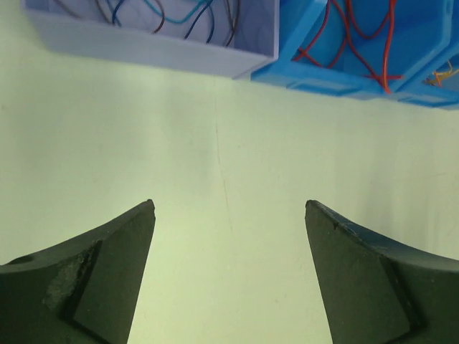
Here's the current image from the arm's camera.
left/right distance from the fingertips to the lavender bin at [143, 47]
It comes to 6.3 cm to the left.

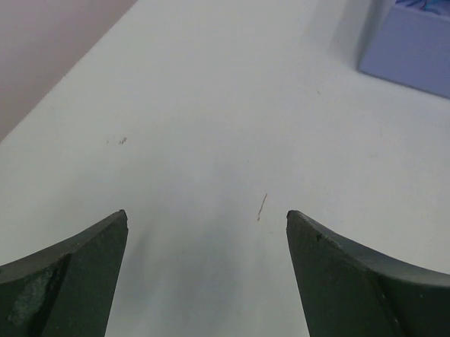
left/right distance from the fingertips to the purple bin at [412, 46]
It comes to 19.0 cm to the right.

